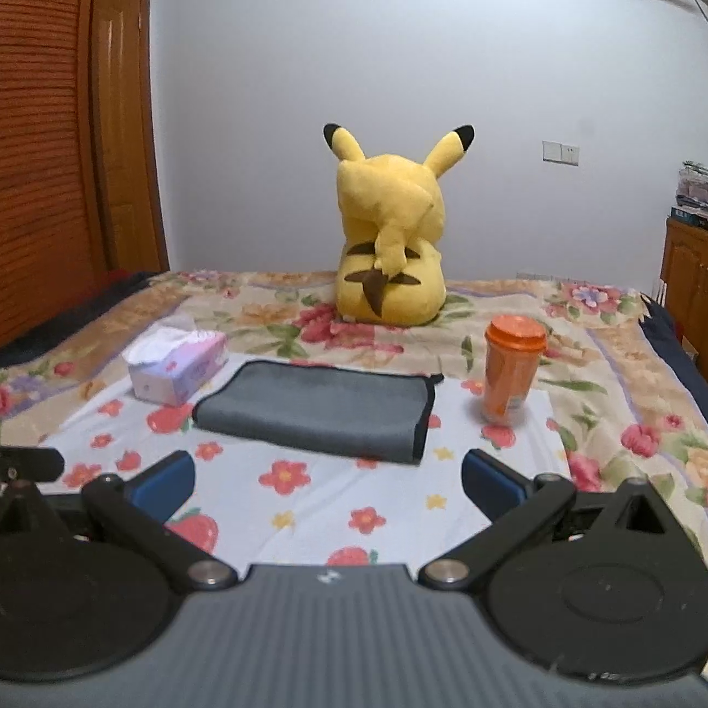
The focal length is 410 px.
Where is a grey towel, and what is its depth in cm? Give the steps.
Pixel: (329, 410)
Edge pixels: (201, 400), (427, 419)
Apparent span = sqrt((427 - 201)**2 + (419 - 400)**2) = 227 px
True span ~ 29.9 cm
Distance = focal length * true span / apparent span = 410 * 29.9 / 227 = 54.0 cm
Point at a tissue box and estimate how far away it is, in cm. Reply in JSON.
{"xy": [169, 381], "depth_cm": 53.9}
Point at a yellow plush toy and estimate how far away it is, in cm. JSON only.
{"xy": [390, 277], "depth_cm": 76.8}
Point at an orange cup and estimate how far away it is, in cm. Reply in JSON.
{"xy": [514, 338], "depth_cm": 44.3}
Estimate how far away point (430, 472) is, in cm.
43.5
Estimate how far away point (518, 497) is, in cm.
9.2
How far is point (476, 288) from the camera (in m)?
1.001
